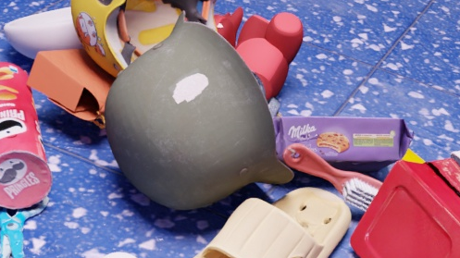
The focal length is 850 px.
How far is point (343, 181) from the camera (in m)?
0.984
